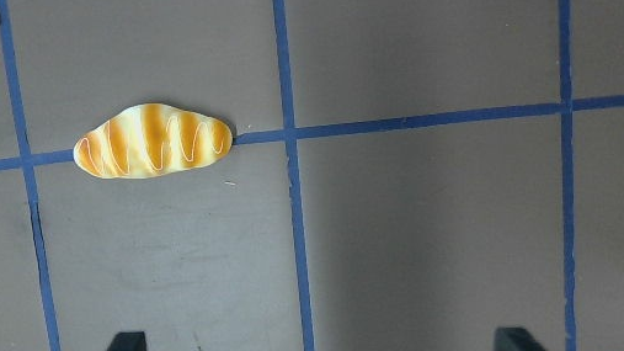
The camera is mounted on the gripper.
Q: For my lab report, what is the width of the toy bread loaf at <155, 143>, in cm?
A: Just about 6.1cm.
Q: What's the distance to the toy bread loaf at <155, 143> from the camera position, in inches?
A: 18.9in from the camera.
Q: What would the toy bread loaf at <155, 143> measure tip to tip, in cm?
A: About 13.5cm, I think.
